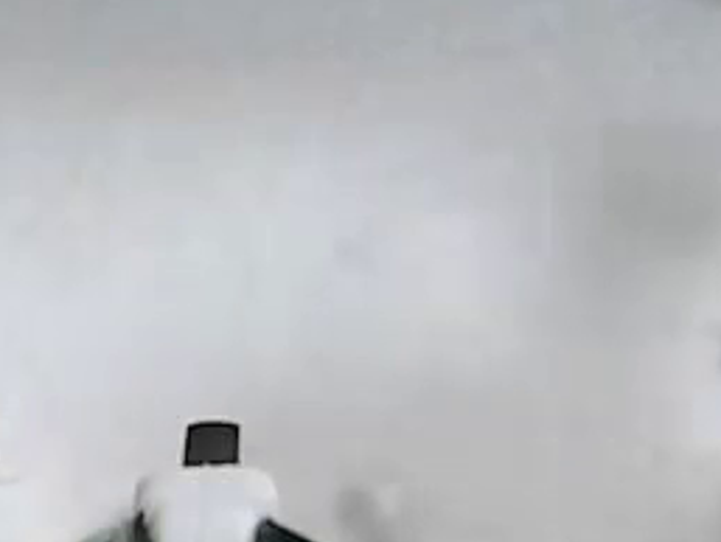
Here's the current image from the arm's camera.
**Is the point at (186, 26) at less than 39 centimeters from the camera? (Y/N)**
Y.

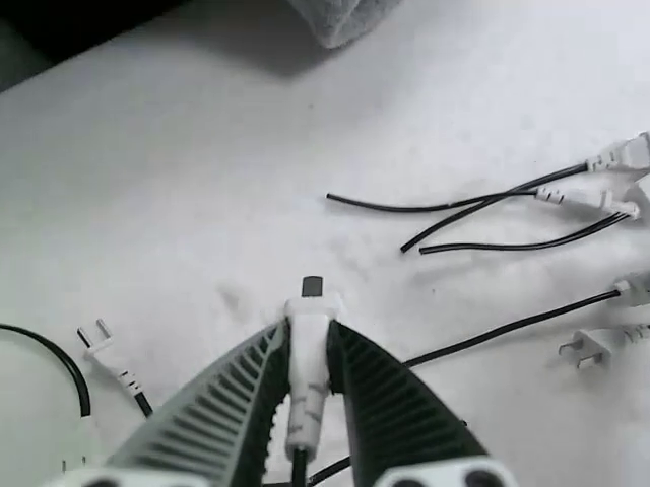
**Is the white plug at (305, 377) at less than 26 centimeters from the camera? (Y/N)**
Y.

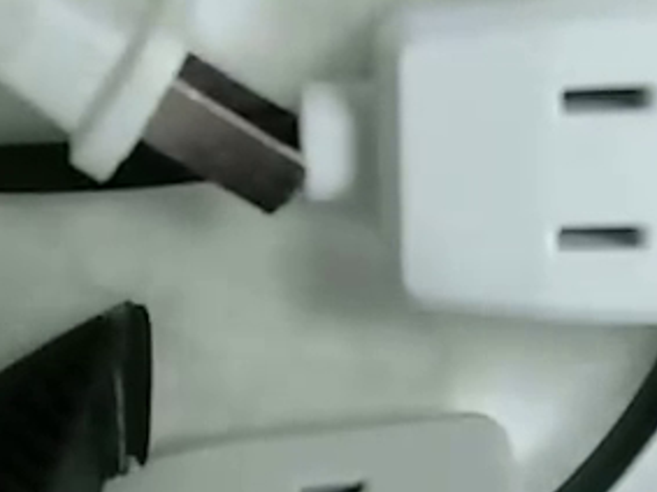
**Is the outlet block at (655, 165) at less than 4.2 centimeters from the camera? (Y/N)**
N.

